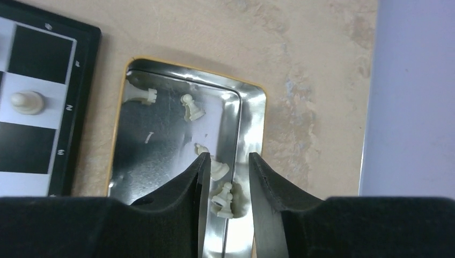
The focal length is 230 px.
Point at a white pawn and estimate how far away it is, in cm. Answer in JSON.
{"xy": [193, 112], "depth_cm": 21.1}
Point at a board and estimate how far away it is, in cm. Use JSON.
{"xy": [49, 43], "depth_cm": 15.6}
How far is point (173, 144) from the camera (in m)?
0.21
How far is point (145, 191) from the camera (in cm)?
20.2
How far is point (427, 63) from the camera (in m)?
0.33
